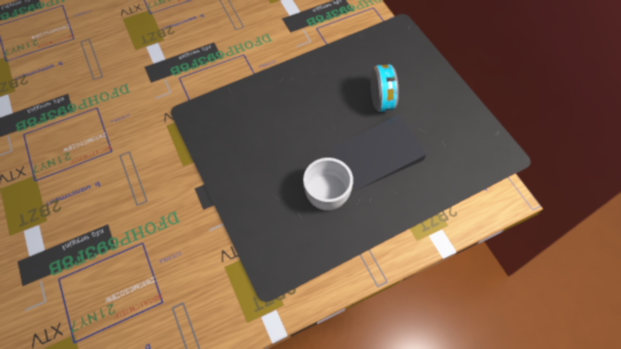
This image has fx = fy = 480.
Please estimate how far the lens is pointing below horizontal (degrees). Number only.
62

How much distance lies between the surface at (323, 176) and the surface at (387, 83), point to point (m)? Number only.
0.203

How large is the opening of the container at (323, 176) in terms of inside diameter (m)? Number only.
0.074

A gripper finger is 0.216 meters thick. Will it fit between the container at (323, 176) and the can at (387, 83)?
No.

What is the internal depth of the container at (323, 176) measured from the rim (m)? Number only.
0.045

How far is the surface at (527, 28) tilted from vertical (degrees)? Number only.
0

